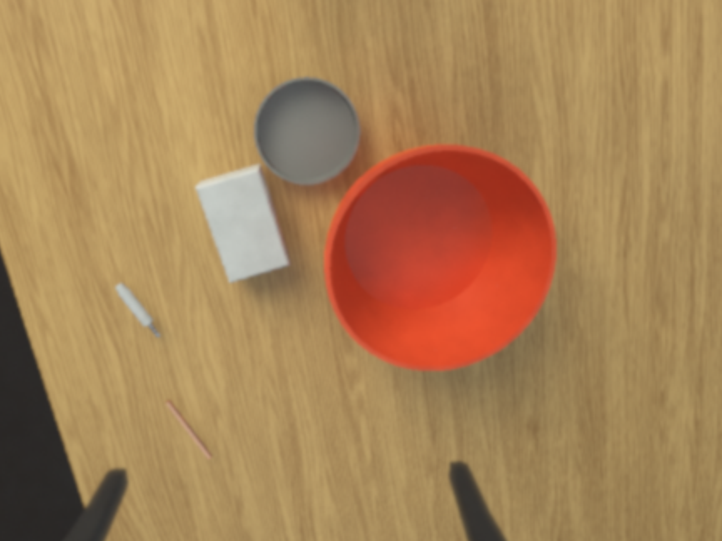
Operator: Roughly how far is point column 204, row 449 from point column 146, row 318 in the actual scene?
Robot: 128 mm.
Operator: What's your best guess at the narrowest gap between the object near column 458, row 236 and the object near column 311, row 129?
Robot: 16 mm.
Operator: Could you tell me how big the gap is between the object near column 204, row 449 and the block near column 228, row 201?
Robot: 121 mm.
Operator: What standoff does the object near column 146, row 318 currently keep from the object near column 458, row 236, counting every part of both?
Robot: 145 mm.
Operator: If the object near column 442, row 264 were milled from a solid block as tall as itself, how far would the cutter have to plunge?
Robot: 60 mm.
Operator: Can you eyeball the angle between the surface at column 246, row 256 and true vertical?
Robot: 90 deg.
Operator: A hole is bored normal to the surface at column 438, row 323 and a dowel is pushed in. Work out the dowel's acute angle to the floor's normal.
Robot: 66 deg.
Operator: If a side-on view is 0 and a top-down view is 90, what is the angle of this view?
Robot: 69 deg.
